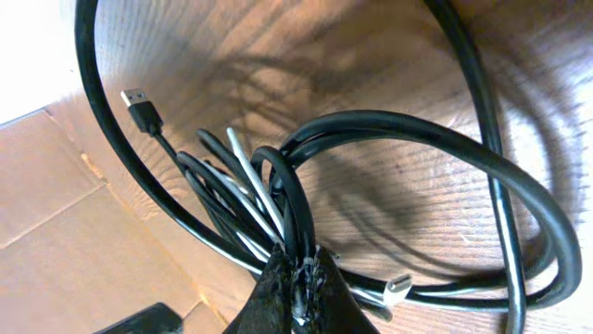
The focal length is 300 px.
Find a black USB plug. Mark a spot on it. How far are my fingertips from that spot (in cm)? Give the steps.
Where the fingertips would meet: at (293, 276), depth ≈ 9.5 cm
Black USB plug: at (141, 107), depth ≈ 17.0 cm
Ahead = object depth - fingertip depth = 17.0 - 9.5 = 7.5 cm
Right of the fingertips ≈ -8.6 cm
Down from the fingertips ≈ -6.8 cm
Total distance = sqrt(ahead^2 + right^2 + down^2) = sqrt(7.5^2 + (-8.6)^2 + (-6.8)^2) = 13.3 cm
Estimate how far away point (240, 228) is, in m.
0.135
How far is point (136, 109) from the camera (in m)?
0.168
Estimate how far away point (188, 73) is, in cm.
17.9
